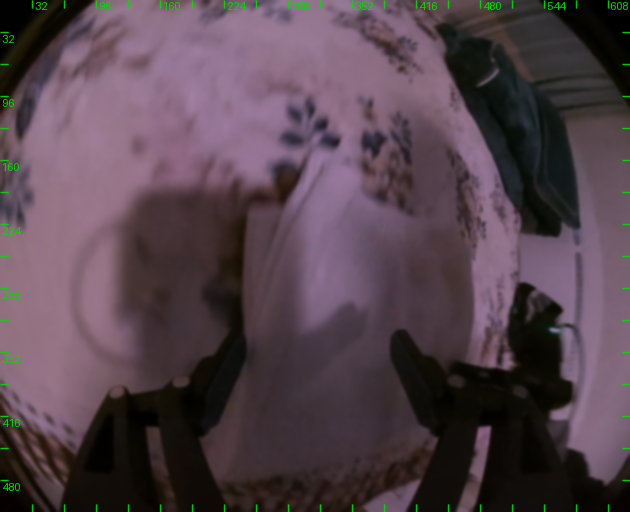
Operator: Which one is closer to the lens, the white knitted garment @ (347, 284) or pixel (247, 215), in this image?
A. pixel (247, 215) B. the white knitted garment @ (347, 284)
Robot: A
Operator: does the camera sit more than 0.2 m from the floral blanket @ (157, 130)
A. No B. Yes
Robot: A
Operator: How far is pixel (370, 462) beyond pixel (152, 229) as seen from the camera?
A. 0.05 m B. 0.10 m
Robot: B
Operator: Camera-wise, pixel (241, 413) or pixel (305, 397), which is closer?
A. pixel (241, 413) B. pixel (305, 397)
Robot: A
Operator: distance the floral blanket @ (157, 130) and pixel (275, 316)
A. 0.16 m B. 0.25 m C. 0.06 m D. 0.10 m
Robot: A
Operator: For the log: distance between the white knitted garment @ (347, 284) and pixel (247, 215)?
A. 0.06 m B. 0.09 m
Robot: B
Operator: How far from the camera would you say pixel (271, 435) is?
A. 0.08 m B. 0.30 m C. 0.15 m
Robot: C
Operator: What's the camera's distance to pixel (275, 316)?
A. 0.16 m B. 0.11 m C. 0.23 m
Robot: A
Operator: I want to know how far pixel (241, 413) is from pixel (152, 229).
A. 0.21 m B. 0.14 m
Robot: B
